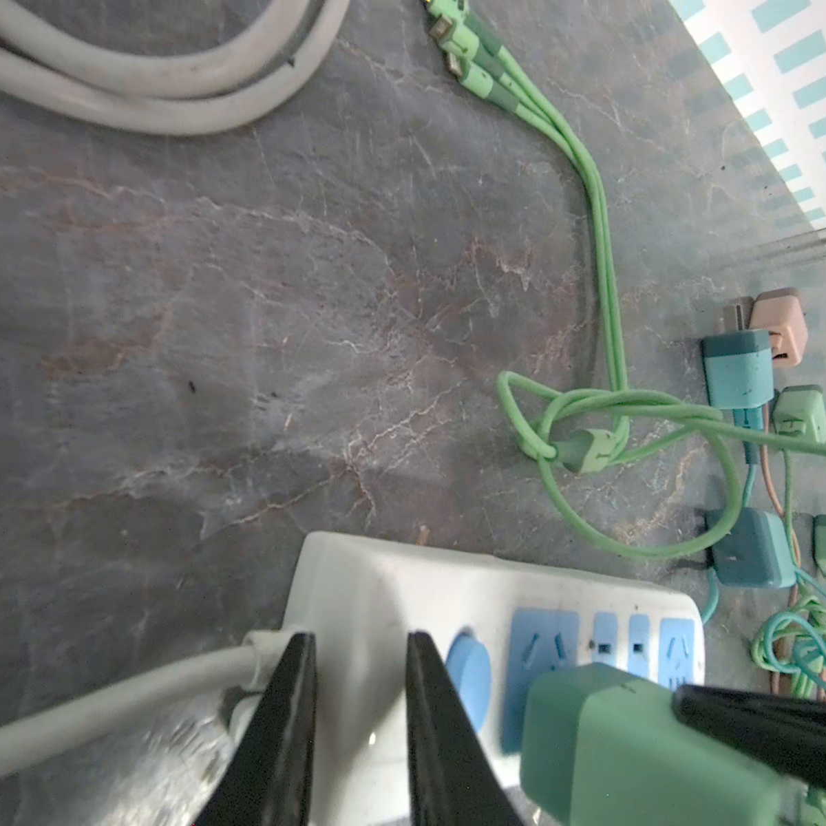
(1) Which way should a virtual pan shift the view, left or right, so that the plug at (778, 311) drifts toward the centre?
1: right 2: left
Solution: 1: right
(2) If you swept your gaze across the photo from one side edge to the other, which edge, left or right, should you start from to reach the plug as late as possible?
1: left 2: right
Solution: 1: left
